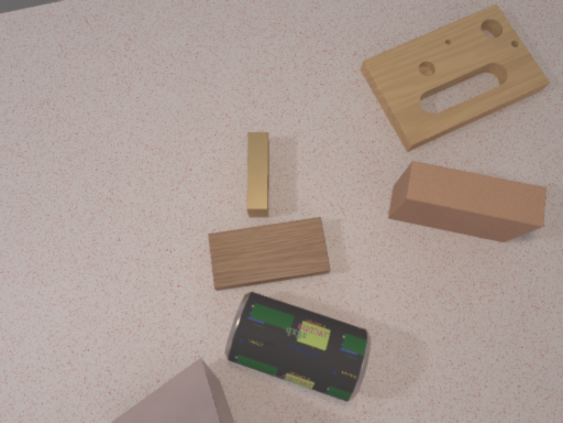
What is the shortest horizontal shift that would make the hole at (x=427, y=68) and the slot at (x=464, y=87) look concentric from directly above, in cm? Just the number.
5
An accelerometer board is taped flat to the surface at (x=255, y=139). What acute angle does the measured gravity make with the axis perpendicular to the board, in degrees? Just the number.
0
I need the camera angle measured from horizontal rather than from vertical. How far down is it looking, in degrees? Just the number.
76
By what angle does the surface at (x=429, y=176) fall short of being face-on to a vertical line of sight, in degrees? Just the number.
0
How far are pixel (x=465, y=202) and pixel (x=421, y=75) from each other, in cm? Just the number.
17
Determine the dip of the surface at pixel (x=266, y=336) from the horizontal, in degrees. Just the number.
2
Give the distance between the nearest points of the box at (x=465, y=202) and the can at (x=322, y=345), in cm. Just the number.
12
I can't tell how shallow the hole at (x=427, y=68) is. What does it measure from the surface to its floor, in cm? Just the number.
1
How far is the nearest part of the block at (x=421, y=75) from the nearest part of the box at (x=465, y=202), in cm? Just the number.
4
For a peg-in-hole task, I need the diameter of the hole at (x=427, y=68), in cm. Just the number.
2
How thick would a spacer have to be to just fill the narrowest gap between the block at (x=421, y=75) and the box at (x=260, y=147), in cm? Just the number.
13
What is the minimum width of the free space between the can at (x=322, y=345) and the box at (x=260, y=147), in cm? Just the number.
8
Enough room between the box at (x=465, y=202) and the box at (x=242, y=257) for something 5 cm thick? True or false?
True.
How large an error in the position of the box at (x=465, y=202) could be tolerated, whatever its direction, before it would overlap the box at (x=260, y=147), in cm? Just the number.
13
